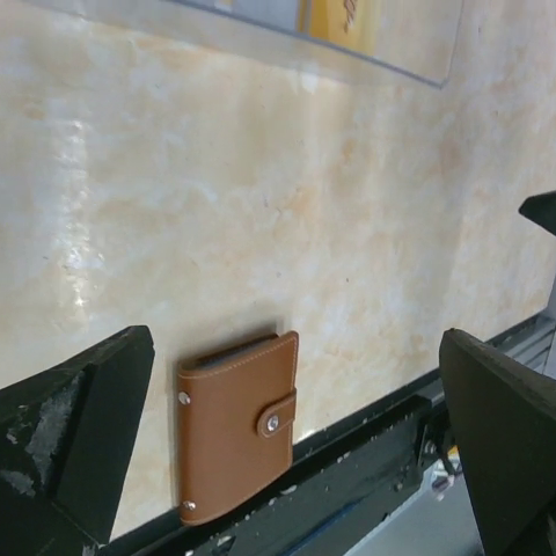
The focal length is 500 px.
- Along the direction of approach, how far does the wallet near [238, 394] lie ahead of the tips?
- 4.9cm
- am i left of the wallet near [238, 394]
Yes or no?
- no
